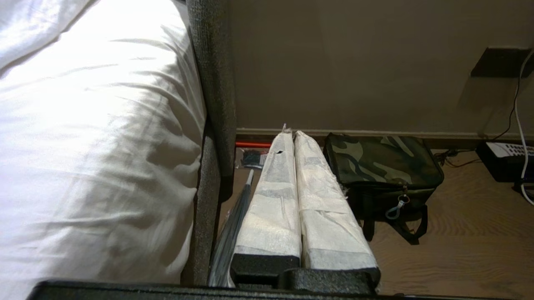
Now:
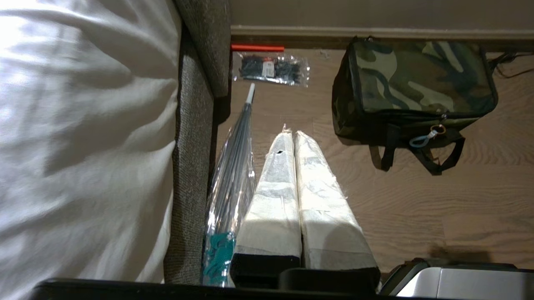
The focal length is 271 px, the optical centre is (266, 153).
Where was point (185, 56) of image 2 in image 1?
[206, 136]
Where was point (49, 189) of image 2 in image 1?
[145, 168]
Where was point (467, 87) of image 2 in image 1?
[419, 167]
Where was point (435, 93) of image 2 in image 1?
[395, 170]
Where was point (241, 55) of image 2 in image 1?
[243, 149]
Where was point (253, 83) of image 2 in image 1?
[252, 170]
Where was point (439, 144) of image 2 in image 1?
[412, 217]
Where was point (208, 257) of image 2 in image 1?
out of view
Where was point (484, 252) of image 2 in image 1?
out of view
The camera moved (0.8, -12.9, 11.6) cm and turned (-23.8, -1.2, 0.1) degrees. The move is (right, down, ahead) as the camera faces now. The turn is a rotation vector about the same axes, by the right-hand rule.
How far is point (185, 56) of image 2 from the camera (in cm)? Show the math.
In image 1: (206, 136)
Lens distortion: small
Without the rotation = (206, 136) rotated by (23.8, 1.2, -0.1) degrees = (205, 13)
Parallax in y = 13 - 56 = -43 px
Pixels from centre = 13 - 153 = -140 px
Depth = (focal length * move down - pixels from centre * move ahead) / parallax = (271 * (-12.9) - (-140) * 11.6) / (-43) = (-3495.9 - (-1624)) / (-43) = -1871.9 / (-43) = 43.5 cm
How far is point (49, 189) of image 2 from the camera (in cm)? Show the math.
In image 1: (145, 168)
Lens distortion: small
Without the rotation = (145, 168) rotated by (23.8, 1.2, -0.1) degrees = (144, 52)
Parallax in y = 52 - 189 = -137 px
Pixels from centre = 52 - 153 = -101 px
Depth = (focal length * move down - pixels from centre * move ahead) / parallax = (271 * (-12.9) - (-101) * 11.6) / (-137) = (-3495.9 - (-1171.6)) / (-137) = -2324.3 / (-137) = 17.0 cm
